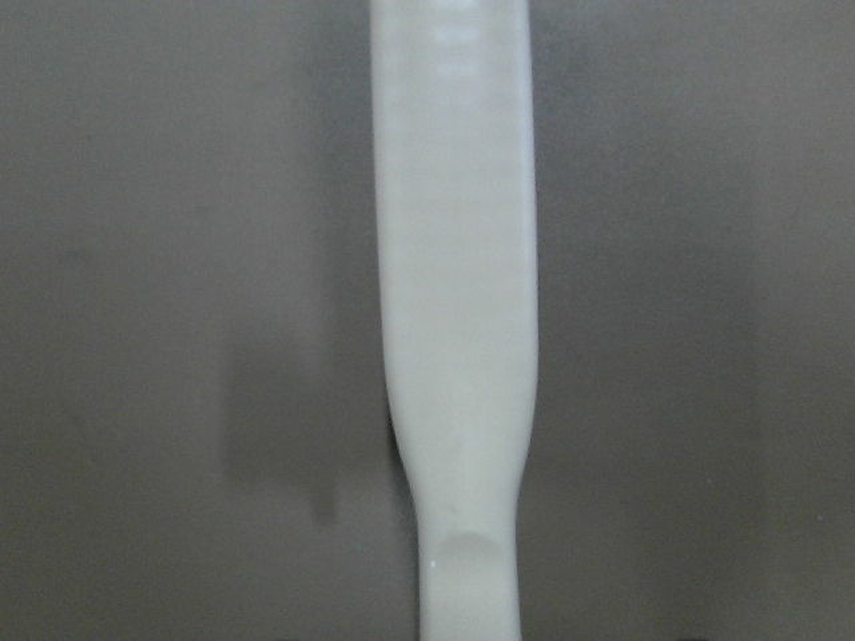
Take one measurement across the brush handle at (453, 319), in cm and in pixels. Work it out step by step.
Actual size: about 4.6 cm
Endpoints: (382, 322), (535, 317)
Size in pixels = sqrt((535 - 382)^2 + (322 - 317)^2) = 153 px
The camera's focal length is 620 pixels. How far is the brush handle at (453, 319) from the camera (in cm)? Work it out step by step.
Distance from the camera = focal length * actual size / size in pixels = 620 * 4.6 / 153 = 18.6 cm
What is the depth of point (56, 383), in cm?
21.4
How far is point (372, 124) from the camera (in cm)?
20.5
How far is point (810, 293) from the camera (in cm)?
19.9
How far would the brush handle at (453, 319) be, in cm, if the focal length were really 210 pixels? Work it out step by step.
Distance from the camera = focal length * actual size / size in pixels = 210 * 4.6 / 153 = 6.3 cm
